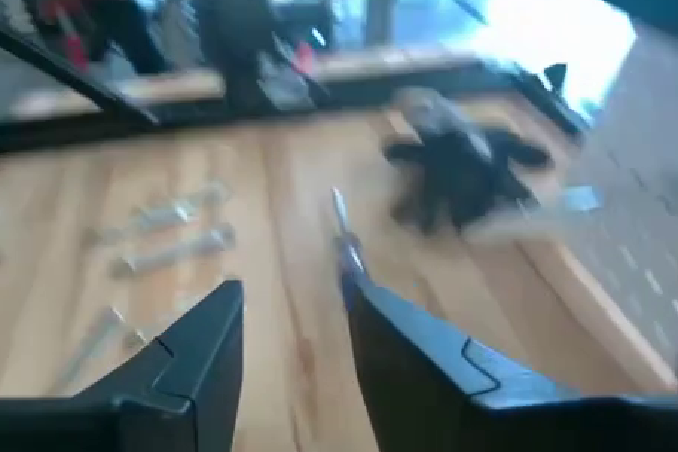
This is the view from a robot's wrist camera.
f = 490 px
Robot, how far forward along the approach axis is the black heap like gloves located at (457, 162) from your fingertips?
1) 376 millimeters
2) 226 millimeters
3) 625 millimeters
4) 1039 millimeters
1
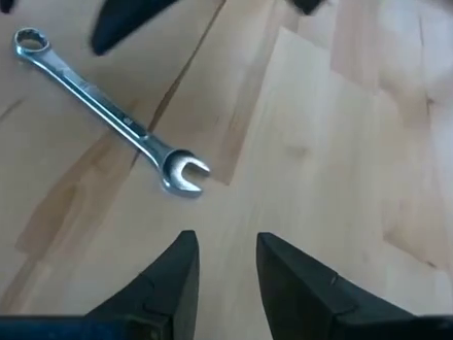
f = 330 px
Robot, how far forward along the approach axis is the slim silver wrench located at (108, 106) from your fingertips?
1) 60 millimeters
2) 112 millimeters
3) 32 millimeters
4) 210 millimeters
1
